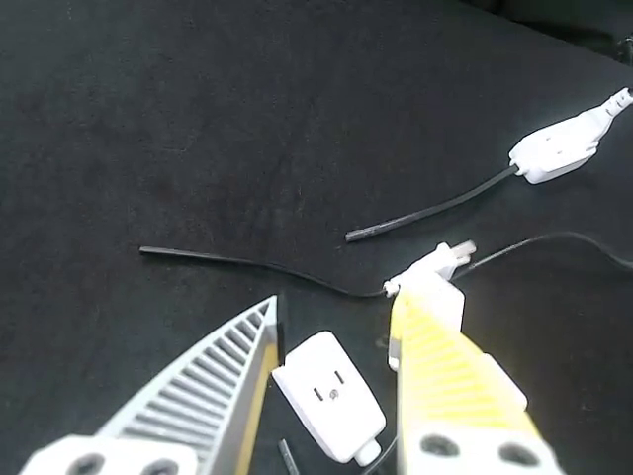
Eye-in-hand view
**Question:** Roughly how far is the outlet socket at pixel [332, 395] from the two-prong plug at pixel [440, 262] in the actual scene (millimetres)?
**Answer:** 88 millimetres.

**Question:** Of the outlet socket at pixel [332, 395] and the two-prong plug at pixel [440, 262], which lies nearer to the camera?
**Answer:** The outlet socket.

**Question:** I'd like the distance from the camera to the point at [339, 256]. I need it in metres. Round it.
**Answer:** 0.24 metres.

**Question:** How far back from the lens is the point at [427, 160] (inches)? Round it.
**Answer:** 11 inches.

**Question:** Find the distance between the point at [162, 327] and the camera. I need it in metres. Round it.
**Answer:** 0.21 metres.

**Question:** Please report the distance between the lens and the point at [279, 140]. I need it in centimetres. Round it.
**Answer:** 27 centimetres.

